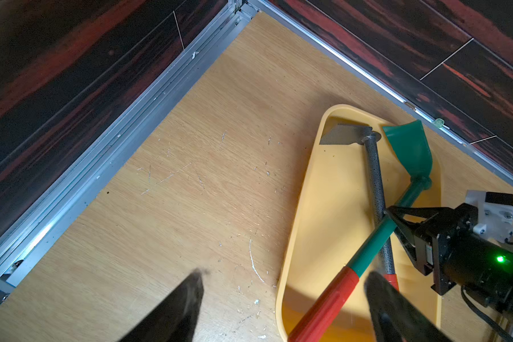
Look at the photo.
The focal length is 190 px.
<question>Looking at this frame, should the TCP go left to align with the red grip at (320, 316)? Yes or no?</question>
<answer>no</answer>
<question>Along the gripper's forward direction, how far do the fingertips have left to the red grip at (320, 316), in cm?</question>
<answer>6.9 cm</answer>
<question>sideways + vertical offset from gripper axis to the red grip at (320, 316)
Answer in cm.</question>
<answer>right 4.8 cm / down 15.8 cm</answer>
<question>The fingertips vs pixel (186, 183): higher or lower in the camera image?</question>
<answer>lower</answer>
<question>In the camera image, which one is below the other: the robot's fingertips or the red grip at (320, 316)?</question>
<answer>the red grip at (320, 316)</answer>
